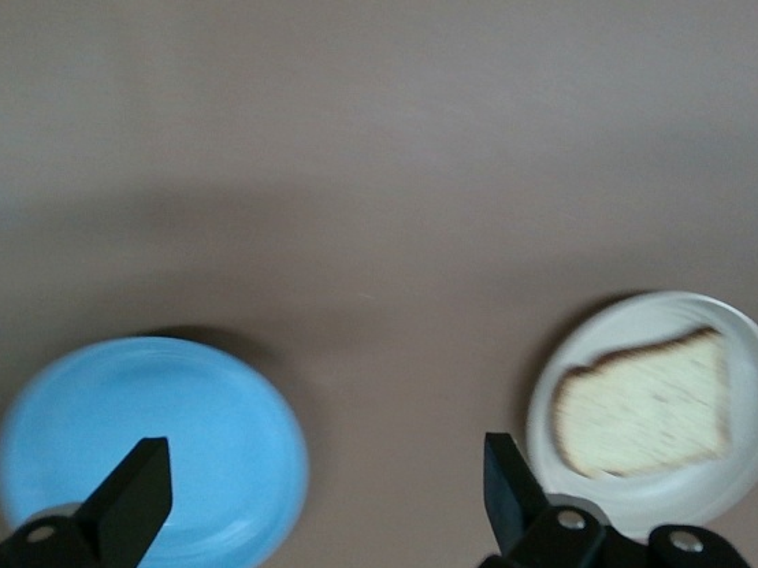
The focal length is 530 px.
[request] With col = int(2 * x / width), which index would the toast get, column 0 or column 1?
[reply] column 1
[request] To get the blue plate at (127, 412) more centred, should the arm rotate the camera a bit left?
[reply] yes
